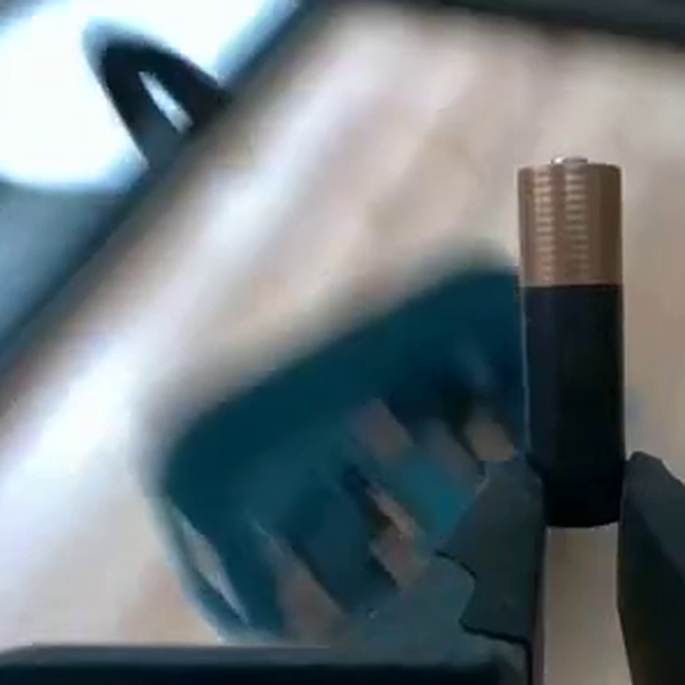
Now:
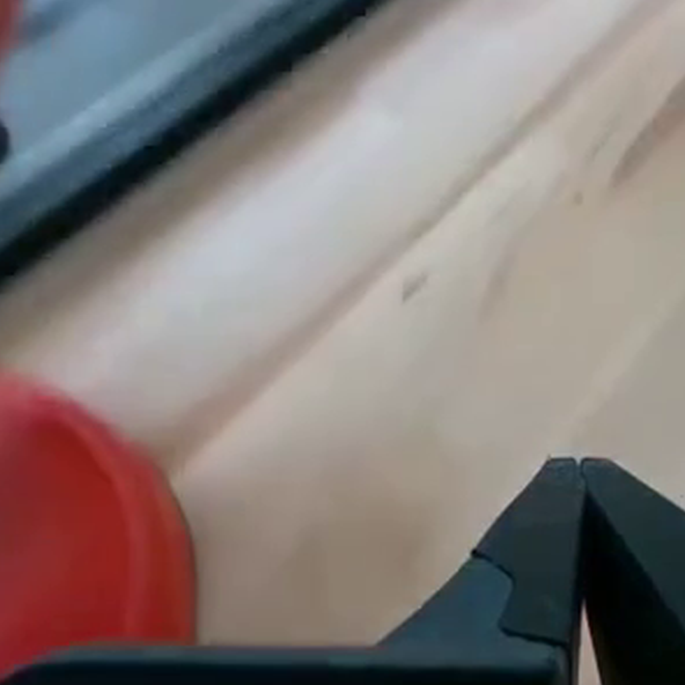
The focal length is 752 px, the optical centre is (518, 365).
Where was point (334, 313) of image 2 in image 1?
out of view
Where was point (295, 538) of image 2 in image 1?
out of view
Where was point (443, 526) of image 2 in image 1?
out of view
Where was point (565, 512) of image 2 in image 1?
on the gripper
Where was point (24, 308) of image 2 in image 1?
out of view
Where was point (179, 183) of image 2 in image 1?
out of view
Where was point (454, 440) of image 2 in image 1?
out of view
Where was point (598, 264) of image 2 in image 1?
out of view
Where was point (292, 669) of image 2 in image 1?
on the gripper
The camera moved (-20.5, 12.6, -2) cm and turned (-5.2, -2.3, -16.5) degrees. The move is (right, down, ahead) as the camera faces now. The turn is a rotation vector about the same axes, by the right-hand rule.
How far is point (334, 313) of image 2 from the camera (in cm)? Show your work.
Match in image 1: out of view, so can't triangulate
Estimated depth ~ 26.1 cm
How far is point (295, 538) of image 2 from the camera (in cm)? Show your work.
Match in image 1: out of view, so can't triangulate
Estimated depth ~ 22.4 cm
